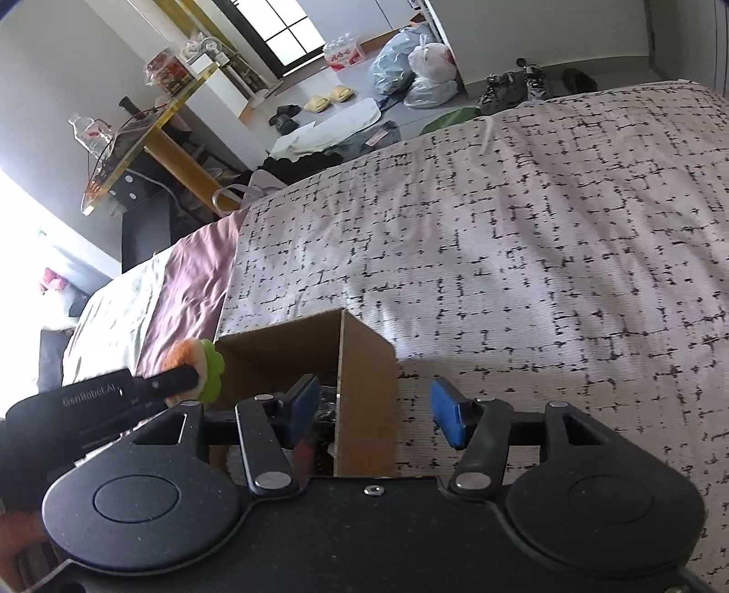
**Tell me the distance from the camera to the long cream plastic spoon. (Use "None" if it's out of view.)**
None

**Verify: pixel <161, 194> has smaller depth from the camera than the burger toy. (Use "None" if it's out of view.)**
no

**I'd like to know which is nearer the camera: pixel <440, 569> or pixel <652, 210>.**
Pixel <440, 569> is closer.

